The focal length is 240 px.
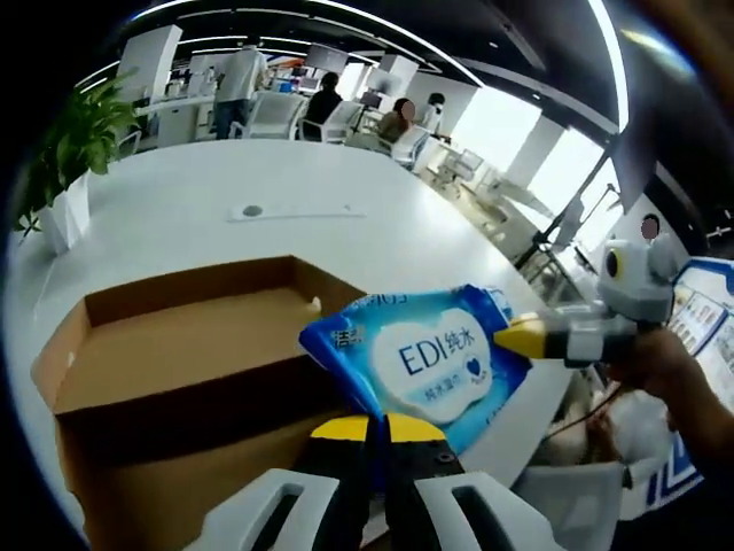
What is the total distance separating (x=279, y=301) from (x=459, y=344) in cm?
19.1

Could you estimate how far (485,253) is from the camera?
657mm

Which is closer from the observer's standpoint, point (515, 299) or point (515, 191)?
point (515, 299)

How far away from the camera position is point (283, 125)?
5.094 feet

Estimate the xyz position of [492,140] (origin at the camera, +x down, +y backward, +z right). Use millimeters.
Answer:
(-3089, -3549, 2176)

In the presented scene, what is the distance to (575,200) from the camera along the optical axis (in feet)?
2.012

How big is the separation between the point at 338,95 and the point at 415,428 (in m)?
2.771

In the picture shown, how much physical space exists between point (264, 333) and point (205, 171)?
1.818ft

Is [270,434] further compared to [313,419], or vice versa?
[313,419]

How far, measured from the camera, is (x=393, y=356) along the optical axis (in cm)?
13.0

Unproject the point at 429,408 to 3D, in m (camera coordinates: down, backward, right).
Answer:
(0.059, -0.122, 0.027)

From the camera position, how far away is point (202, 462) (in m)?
0.138

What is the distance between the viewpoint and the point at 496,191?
3.804 meters

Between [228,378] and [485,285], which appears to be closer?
[228,378]

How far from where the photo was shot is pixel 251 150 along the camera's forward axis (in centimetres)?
59.2

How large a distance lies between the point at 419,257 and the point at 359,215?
0.540 ft

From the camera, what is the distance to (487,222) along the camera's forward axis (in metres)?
3.405
